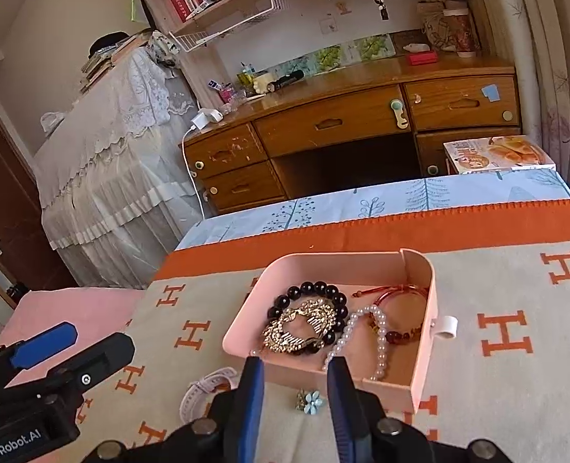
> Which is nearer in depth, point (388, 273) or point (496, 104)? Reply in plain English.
When point (388, 273) and point (496, 104) are compared by distance to the camera, the closer is point (388, 273).
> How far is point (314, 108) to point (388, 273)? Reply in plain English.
Point (314, 108) and point (388, 273) sit about 30.2 inches from each other.
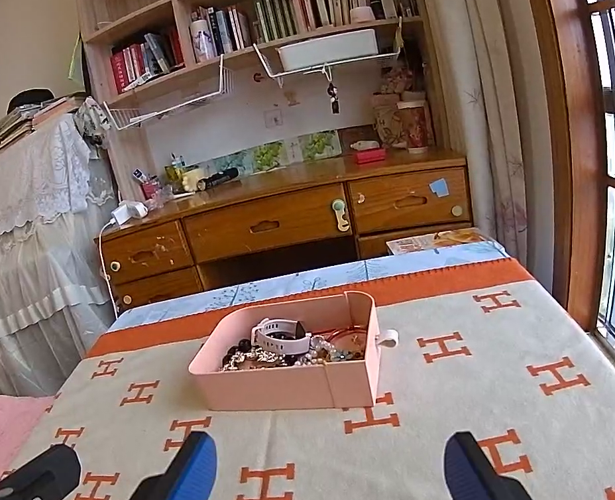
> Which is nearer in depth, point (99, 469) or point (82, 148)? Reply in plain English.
When point (99, 469) and point (82, 148) are compared by distance to the camera, the closer is point (99, 469).
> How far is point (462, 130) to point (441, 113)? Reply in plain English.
Point (462, 130) and point (441, 113) sit about 8.3 inches from each other.
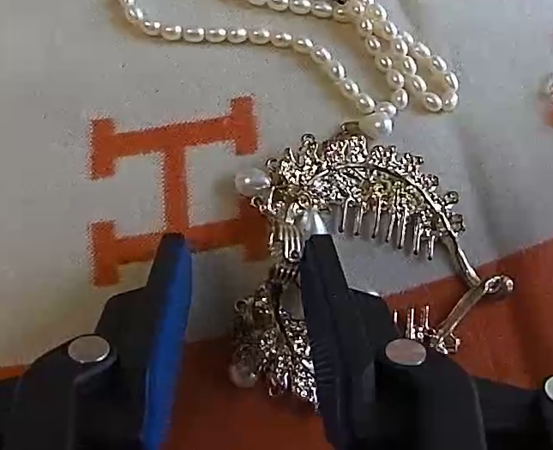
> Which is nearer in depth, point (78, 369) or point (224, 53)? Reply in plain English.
When point (78, 369) and point (224, 53) are compared by distance to the camera, the closer is point (78, 369).
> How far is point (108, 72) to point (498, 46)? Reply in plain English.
Point (108, 72) and point (498, 46) sit about 5.1 inches from each other.
